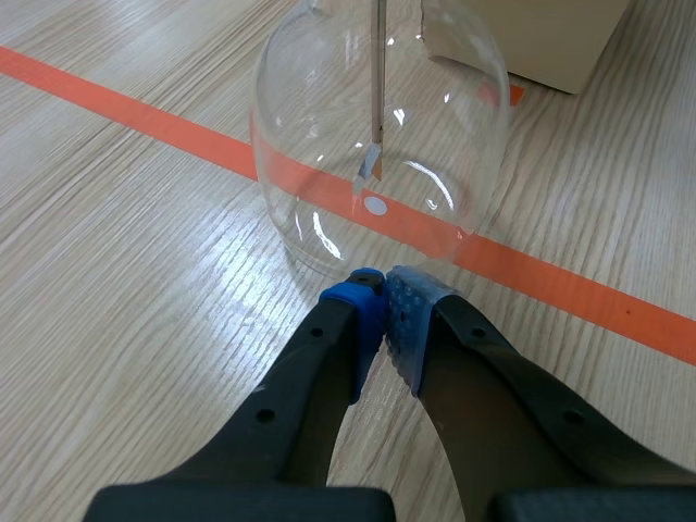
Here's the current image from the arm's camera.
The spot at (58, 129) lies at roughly 243 millimeters from the camera.
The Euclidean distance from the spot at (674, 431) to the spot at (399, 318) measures 108 millimeters.
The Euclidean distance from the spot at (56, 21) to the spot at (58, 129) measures 125 millimeters.
